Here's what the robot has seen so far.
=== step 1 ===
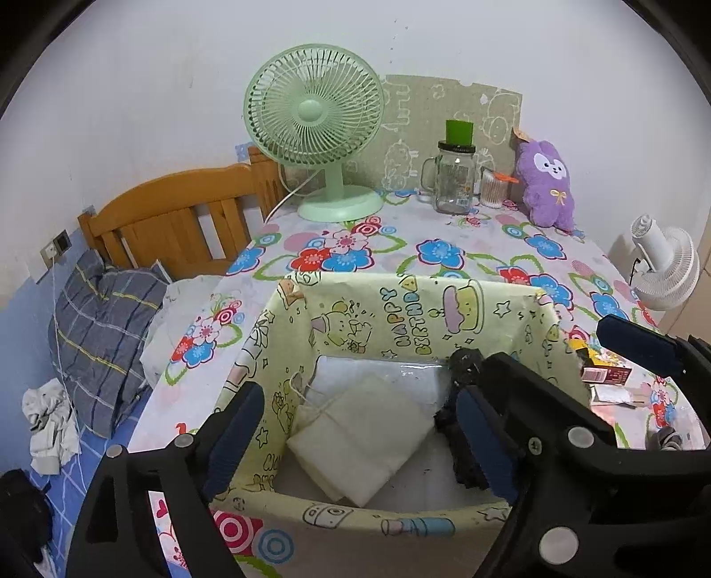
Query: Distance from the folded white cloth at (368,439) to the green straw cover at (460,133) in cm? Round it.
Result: Around 50 cm.
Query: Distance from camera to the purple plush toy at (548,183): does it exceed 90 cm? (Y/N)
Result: N.
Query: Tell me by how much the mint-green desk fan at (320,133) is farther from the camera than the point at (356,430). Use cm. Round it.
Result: Around 17 cm.
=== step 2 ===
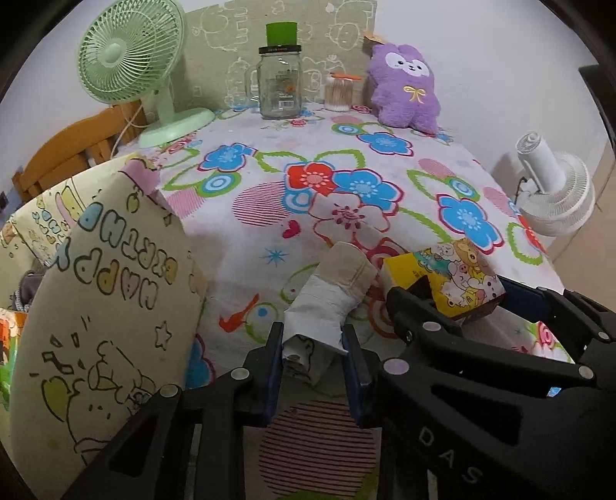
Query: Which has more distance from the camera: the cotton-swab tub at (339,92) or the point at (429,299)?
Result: The cotton-swab tub at (339,92).
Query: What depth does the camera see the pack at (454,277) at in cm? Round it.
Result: Around 12 cm.
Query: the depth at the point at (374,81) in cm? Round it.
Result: Around 34 cm.
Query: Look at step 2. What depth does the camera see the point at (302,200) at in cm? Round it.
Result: Around 20 cm.
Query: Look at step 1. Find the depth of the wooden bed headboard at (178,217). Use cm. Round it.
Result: Around 66 cm.
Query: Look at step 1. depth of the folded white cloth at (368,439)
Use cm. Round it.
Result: Around 17 cm.
